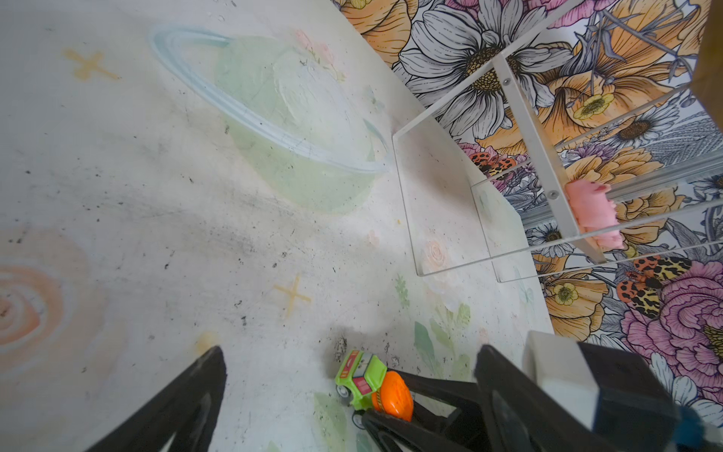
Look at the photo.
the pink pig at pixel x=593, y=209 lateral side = right
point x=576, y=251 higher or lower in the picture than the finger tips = higher
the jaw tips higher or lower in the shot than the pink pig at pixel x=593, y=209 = lower
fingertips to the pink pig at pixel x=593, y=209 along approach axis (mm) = 144
